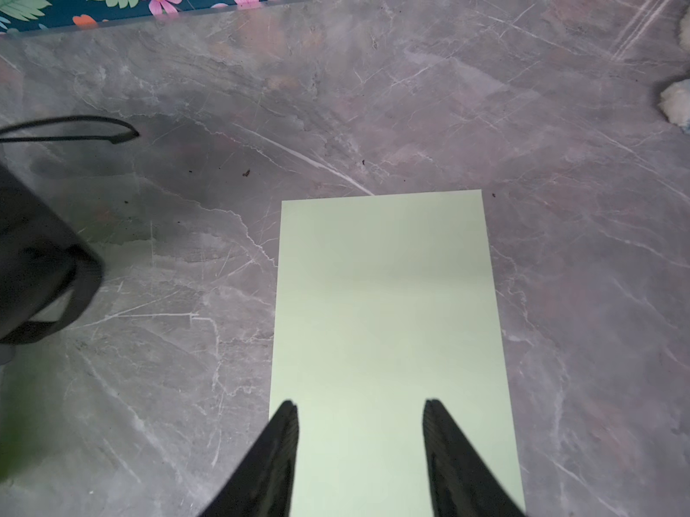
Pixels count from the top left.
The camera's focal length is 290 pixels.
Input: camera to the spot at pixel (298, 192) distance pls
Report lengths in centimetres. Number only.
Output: 31.4
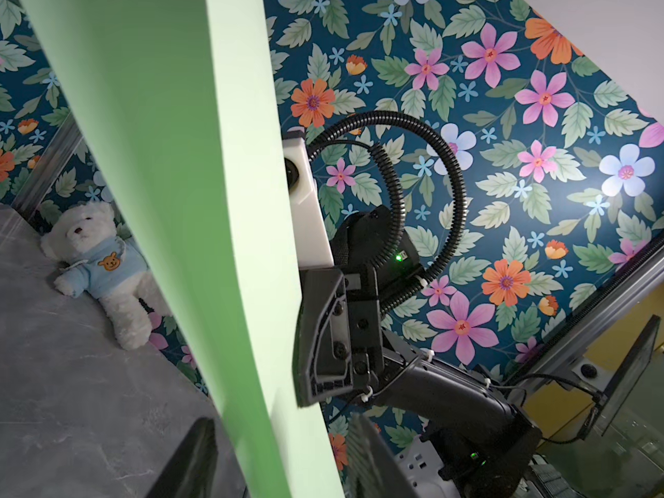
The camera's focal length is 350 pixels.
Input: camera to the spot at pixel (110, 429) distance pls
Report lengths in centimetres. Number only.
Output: 51.4
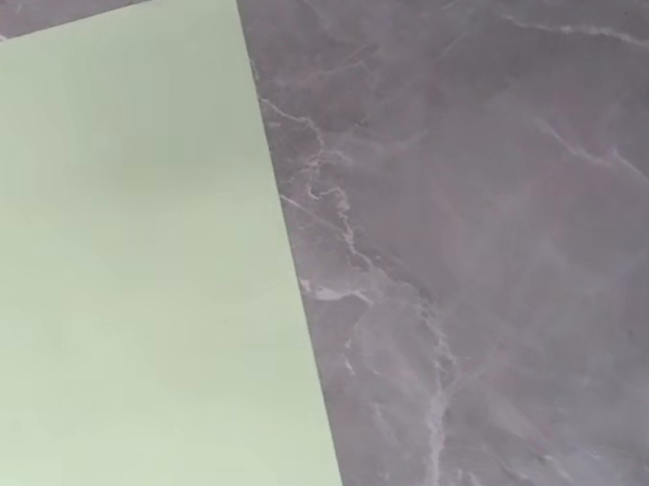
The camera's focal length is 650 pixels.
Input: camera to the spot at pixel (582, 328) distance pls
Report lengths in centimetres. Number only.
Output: 28.5
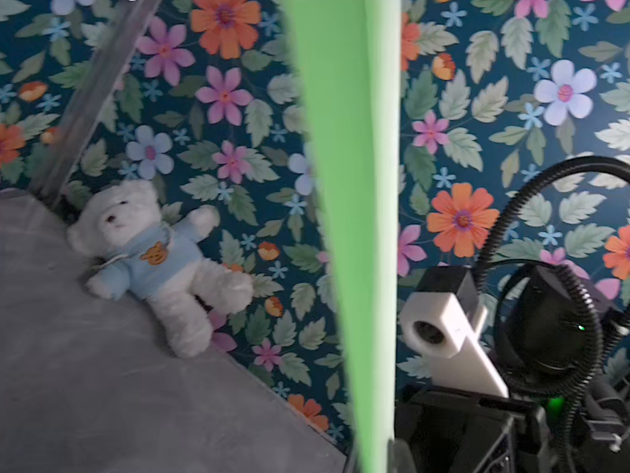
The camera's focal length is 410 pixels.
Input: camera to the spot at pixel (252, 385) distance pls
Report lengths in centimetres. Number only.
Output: 76.4
